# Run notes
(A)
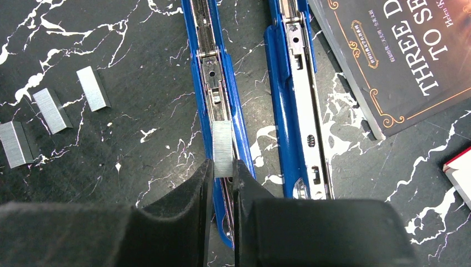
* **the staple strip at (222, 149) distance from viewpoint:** 152 mm.
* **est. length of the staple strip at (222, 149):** 35 mm.
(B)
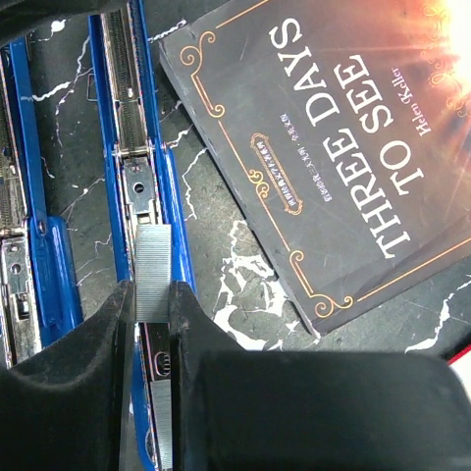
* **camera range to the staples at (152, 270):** 147 mm.
